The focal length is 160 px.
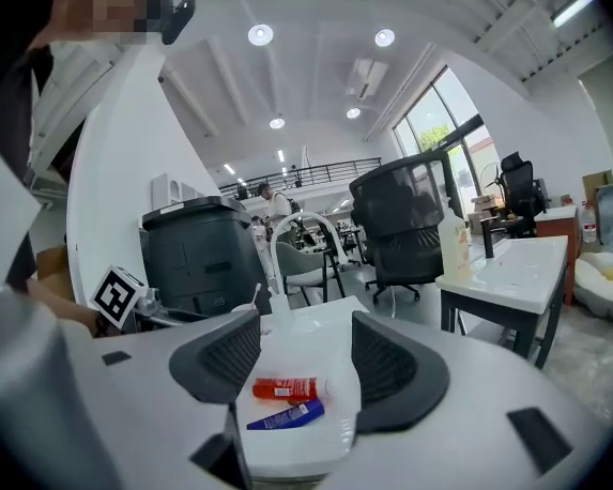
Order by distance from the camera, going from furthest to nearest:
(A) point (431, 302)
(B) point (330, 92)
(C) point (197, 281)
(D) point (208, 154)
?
(D) point (208, 154) > (B) point (330, 92) > (A) point (431, 302) > (C) point (197, 281)

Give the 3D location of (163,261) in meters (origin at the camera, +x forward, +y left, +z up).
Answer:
(0.628, 0.685, -0.089)

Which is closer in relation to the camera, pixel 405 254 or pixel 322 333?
pixel 322 333

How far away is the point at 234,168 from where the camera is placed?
211.93 inches

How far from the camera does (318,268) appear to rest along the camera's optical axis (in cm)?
115.6

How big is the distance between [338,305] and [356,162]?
6534 mm

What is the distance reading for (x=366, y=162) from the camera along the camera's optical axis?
19.202 ft

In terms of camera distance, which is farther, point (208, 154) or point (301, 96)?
point (208, 154)

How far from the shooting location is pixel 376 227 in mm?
796

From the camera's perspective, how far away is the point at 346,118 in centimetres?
500.6

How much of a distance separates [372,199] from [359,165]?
6194 mm

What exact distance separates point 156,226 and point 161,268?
205mm

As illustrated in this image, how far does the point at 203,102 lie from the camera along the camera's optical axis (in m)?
3.311

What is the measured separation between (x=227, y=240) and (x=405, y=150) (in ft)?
21.443

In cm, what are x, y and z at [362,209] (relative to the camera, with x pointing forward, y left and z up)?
(79.8, -28.8, 18.4)

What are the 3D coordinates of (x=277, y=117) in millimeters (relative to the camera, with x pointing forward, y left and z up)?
(4526, 984, 4317)

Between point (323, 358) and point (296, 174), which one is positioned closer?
point (323, 358)

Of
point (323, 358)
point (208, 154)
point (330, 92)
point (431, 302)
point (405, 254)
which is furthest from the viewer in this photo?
point (208, 154)

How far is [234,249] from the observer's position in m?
0.714

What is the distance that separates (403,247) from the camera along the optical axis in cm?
74.6

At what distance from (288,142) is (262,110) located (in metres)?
1.435

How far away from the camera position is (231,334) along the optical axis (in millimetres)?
64

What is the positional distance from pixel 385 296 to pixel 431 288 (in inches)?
18.08
